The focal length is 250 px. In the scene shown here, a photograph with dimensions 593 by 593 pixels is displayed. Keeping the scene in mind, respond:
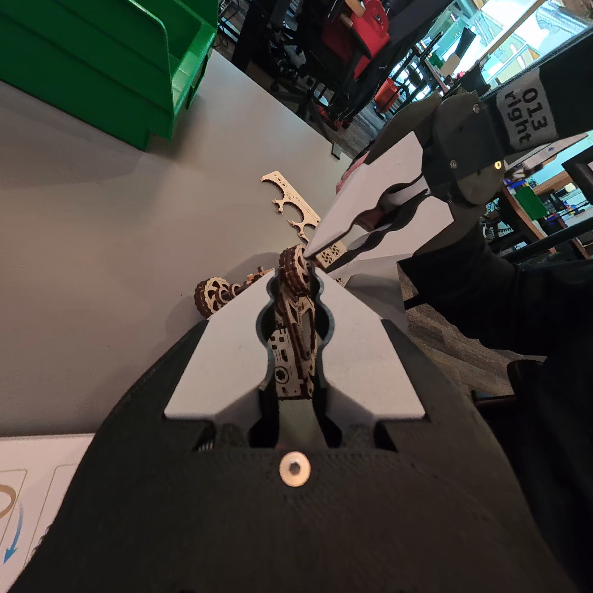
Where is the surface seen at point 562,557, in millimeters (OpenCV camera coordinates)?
(230, 226, 215)

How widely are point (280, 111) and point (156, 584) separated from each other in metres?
0.518

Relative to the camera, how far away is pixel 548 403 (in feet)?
0.915

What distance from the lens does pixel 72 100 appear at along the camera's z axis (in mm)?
190

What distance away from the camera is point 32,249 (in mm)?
152

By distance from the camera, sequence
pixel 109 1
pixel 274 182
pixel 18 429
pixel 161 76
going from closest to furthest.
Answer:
pixel 18 429 → pixel 109 1 → pixel 161 76 → pixel 274 182

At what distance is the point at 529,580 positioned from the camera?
0.123 feet

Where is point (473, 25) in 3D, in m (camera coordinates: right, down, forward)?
(2.944, -4.521, 4.150)

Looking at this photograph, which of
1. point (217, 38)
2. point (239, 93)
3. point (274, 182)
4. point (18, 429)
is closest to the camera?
point (18, 429)

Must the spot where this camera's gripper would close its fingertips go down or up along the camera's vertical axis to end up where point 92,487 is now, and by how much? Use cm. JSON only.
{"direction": "down", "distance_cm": 5.4}

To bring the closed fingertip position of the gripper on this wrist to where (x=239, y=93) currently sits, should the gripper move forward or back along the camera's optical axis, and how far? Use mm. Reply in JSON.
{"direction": "forward", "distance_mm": 211}

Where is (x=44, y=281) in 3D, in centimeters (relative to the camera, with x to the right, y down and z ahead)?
(-15.0, -0.9, 14.8)

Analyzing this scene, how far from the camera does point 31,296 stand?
14.2cm

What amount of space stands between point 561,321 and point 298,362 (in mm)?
346

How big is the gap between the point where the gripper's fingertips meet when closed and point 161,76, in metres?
0.166

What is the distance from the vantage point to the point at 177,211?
221 millimetres

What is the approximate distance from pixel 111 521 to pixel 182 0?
1.448ft

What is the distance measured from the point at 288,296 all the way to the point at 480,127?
172 mm

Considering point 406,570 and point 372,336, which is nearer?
point 406,570

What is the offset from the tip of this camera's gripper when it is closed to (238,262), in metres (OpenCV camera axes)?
(-0.055, -0.016, 0.083)

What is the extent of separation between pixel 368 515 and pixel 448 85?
4802 millimetres

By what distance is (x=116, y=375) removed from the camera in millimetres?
149

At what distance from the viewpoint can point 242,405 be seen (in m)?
0.066

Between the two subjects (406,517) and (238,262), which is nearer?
(406,517)

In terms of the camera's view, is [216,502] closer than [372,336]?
Yes

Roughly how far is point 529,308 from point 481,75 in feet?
7.985

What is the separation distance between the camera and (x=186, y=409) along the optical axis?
64 mm
